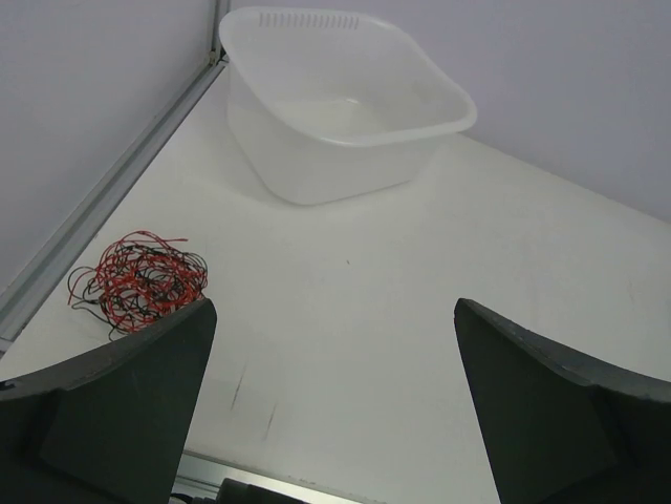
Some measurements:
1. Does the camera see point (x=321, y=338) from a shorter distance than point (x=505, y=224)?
Yes.
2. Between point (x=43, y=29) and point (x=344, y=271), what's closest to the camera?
Point (x=43, y=29).
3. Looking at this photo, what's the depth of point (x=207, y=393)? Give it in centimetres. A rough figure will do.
42cm.
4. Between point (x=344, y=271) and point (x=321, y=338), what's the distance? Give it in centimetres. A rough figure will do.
11cm.
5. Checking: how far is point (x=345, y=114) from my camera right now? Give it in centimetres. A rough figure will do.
75cm.
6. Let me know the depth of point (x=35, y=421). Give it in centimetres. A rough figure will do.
6cm.
